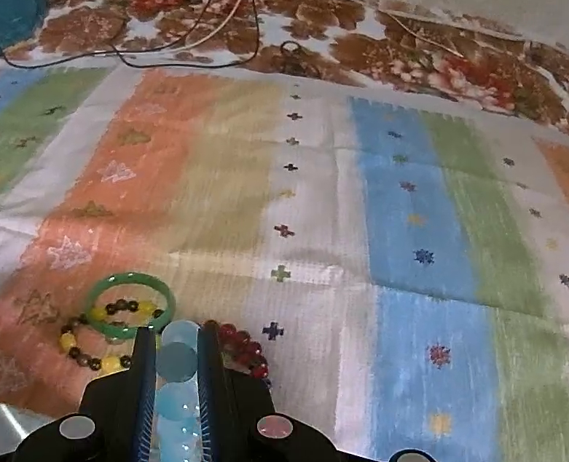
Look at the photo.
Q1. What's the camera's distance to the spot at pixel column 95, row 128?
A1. 52.3 centimeters

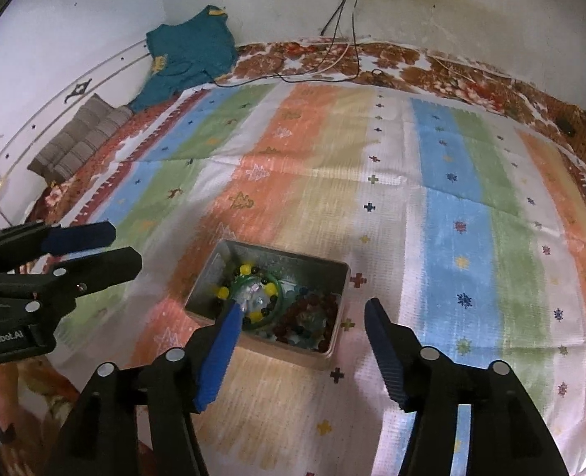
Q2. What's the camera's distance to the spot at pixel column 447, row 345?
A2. 22.4 centimeters

